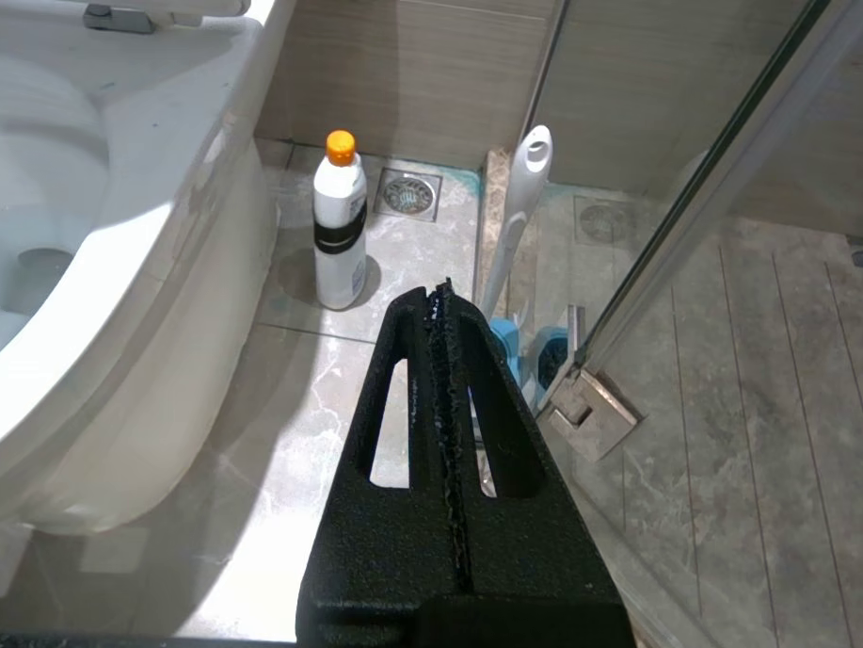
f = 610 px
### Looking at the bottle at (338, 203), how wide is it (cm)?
approx. 5.9 cm

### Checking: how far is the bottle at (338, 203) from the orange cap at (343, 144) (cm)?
approx. 6.4 cm

